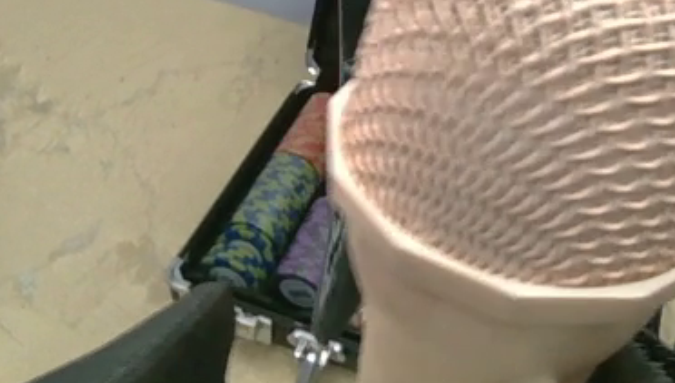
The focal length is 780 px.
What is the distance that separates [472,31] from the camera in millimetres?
75

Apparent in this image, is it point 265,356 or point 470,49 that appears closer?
point 470,49

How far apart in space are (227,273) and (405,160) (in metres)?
0.42

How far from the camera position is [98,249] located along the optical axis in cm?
54.4

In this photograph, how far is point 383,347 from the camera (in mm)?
102

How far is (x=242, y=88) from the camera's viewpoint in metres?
0.66

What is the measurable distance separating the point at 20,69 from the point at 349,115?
630 mm

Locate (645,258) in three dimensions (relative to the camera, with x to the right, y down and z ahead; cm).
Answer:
(3.2, 0.7, 7.9)

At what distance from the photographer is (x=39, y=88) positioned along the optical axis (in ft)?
2.11

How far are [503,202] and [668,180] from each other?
0.02 metres

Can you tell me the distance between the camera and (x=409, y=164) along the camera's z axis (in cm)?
8.2

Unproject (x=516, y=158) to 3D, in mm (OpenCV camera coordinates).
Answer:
(18, -3, 77)

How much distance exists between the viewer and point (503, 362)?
0.299 ft

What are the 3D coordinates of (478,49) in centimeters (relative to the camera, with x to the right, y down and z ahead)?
(1.4, -1.4, 7.5)

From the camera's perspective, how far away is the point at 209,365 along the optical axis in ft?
0.44

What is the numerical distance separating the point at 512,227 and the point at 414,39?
0.02 metres

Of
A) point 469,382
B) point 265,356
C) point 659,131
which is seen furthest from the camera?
point 265,356

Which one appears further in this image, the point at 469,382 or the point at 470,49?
the point at 469,382

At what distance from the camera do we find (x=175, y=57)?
67.8 centimetres

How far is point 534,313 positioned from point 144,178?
0.53m

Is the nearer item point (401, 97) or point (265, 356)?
point (401, 97)

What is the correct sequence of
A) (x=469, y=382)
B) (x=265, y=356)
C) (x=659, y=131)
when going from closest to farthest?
(x=659, y=131) < (x=469, y=382) < (x=265, y=356)

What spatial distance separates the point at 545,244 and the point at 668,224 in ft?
0.04
